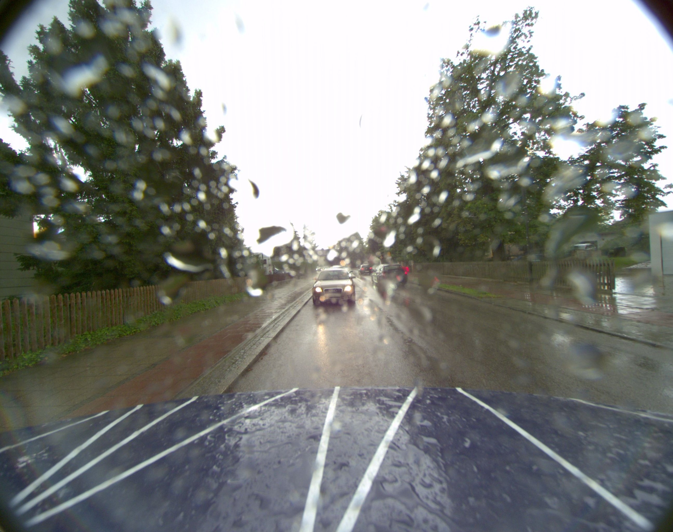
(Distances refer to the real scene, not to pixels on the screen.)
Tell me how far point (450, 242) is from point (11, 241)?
2377 cm

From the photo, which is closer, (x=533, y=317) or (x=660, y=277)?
(x=533, y=317)

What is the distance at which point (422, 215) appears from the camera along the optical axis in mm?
20118

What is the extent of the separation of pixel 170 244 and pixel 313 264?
34013mm

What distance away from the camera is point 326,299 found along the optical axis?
8.83 m

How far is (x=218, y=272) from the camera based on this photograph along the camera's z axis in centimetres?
1122

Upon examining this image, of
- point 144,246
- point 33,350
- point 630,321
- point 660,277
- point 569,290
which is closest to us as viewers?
point 33,350

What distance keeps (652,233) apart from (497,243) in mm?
5662

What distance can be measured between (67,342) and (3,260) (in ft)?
20.3

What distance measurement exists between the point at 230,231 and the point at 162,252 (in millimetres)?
6187

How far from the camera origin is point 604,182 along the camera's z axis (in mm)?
11871

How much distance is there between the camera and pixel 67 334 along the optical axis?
4376mm

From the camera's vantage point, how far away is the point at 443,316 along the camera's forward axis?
7208 mm

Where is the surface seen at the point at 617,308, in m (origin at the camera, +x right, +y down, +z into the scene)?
(8.84, 1.27, 7.48)

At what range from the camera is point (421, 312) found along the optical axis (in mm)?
7808

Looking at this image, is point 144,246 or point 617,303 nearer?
point 144,246

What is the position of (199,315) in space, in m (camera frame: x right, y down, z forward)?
(-4.70, 1.60, 8.04)

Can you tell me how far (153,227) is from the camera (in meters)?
6.73

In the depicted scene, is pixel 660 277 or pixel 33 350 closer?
pixel 33 350

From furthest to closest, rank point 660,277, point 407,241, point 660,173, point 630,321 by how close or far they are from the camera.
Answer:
point 407,241 > point 660,173 > point 660,277 > point 630,321

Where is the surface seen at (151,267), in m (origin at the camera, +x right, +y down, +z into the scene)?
(-5.87, -0.02, 7.44)

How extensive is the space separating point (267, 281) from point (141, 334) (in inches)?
439

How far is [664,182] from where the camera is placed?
13081mm
